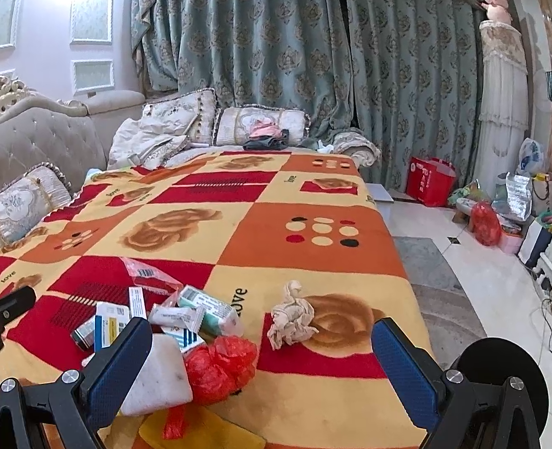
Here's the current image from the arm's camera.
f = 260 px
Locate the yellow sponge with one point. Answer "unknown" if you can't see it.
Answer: (205, 446)
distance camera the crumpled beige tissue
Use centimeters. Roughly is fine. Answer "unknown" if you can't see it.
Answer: 28 centimetres
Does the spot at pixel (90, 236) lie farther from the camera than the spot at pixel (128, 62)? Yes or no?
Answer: No
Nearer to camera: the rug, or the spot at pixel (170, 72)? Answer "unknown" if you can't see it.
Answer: The rug
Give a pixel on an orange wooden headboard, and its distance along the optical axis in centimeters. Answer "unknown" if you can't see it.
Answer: unknown
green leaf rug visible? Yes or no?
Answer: No
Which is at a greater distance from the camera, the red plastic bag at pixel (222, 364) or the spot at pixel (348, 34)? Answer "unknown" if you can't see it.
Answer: The spot at pixel (348, 34)
